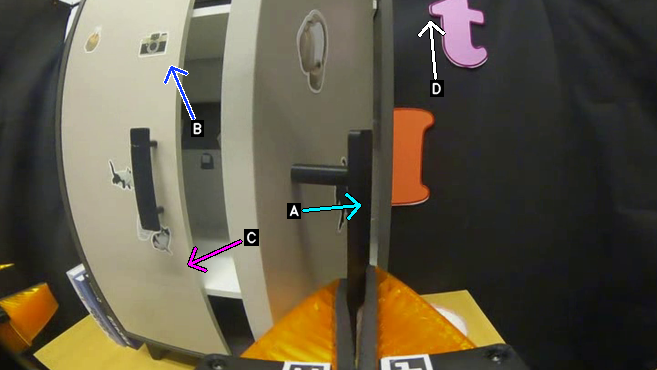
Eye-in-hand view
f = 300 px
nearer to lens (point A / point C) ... point A
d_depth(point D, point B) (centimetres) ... 19
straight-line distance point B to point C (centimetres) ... 16
